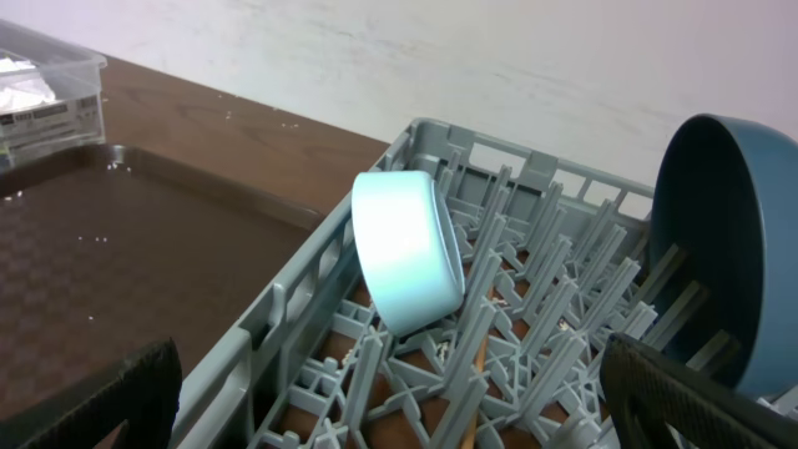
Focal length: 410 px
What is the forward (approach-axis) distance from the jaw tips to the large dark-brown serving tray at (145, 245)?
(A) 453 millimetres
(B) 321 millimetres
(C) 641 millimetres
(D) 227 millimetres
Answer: (D)
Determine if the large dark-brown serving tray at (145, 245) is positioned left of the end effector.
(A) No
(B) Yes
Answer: (B)
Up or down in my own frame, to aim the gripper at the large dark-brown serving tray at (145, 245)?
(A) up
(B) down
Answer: (B)
